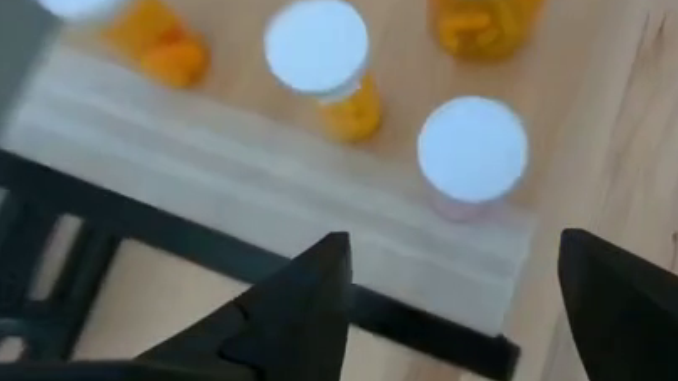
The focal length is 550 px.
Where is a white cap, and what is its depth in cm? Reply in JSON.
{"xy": [316, 32], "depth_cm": 14.2}
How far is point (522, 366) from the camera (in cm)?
32.0
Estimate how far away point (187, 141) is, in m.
0.20
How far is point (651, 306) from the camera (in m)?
0.07
